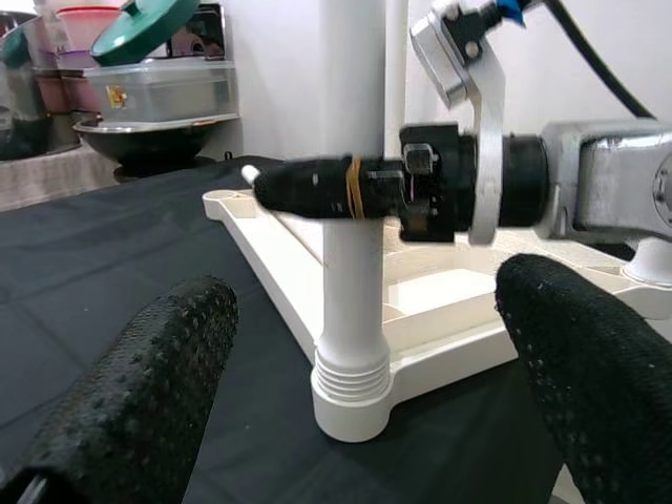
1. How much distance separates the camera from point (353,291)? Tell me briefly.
Relative to the camera, point (353,291) sits at a depth of 246 mm.
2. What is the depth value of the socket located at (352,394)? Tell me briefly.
The distance from the camera to the socket located at (352,394) is 261 mm.
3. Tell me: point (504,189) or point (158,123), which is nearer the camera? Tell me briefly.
In the comparison between point (504,189) and point (158,123), the closer to the camera is point (504,189).
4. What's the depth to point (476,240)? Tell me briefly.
In this image, the depth of point (476,240) is roughly 211 mm.
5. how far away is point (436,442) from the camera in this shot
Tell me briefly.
From the lens, point (436,442) is about 272 mm away.
